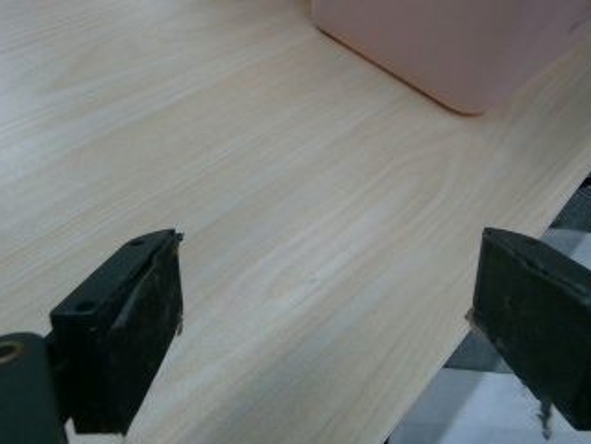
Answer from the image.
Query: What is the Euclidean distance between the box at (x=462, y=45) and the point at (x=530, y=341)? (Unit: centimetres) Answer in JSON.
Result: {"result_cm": 20.6}
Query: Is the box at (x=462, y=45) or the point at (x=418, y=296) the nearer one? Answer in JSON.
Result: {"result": "point at (x=418, y=296)"}
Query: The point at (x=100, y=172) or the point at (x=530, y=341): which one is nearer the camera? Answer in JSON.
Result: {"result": "point at (x=530, y=341)"}
